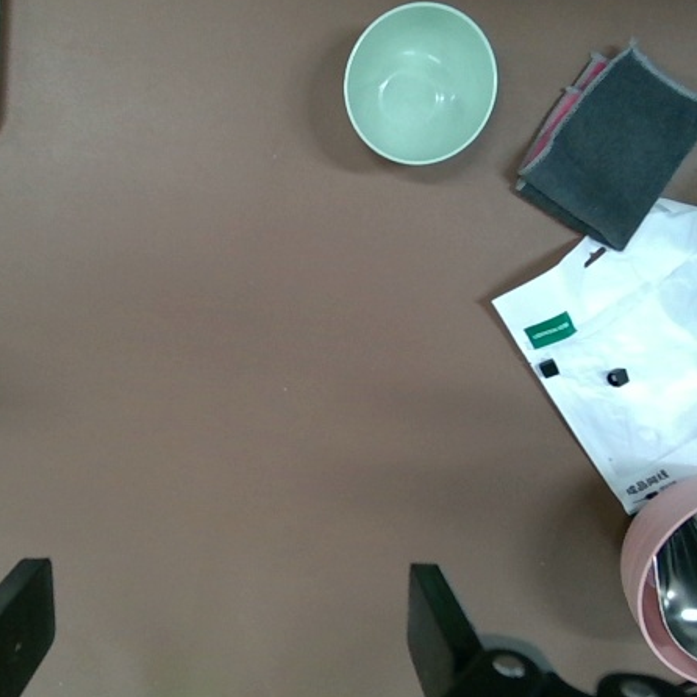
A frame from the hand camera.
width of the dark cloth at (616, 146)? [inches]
4.8in.

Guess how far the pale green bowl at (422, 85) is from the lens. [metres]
0.517m.

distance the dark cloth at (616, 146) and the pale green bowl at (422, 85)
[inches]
7.0in.

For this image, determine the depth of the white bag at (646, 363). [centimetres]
56.9cm.

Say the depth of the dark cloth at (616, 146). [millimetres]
521mm.

